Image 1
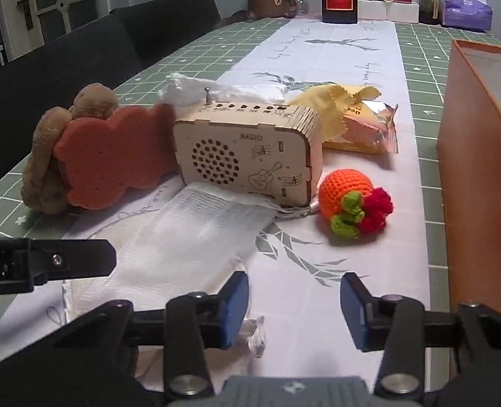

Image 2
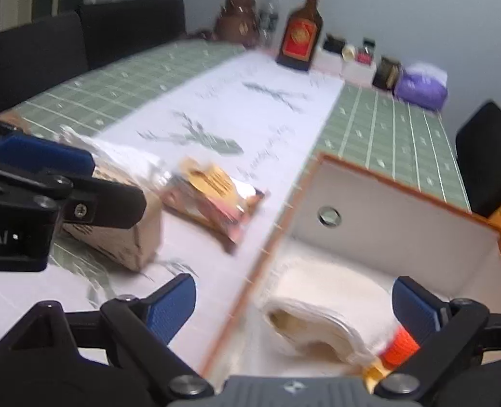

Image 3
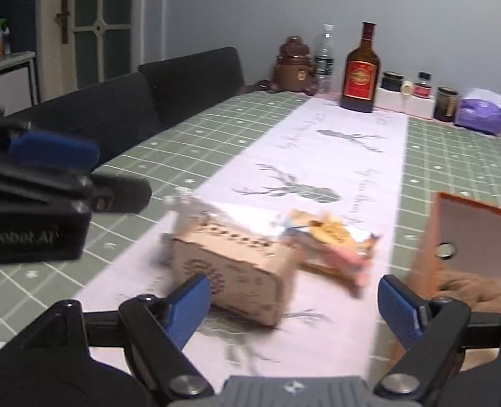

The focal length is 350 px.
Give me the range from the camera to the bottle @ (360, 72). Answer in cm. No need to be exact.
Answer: 91
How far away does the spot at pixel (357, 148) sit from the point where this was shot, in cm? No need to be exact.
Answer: 72
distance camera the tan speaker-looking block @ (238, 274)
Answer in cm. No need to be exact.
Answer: 31
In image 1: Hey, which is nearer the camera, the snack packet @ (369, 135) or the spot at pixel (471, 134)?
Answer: spot at pixel (471, 134)
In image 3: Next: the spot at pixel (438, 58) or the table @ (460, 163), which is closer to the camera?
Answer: table @ (460, 163)
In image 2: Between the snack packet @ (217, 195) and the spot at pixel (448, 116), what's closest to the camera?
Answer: snack packet @ (217, 195)
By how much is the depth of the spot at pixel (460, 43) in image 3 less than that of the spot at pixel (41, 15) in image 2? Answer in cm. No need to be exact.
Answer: 59
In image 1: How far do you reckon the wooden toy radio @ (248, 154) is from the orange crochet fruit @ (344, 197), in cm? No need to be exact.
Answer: 8
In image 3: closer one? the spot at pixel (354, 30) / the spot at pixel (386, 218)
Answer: spot at pixel (386, 218)
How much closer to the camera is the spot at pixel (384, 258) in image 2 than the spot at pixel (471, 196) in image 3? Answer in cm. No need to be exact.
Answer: 19
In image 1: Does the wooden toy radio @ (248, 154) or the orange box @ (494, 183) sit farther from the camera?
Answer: wooden toy radio
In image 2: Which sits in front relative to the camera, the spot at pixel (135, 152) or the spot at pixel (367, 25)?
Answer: spot at pixel (135, 152)
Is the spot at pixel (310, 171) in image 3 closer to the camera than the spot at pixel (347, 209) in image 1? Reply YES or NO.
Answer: NO
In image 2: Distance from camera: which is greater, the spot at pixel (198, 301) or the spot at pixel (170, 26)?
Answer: spot at pixel (170, 26)
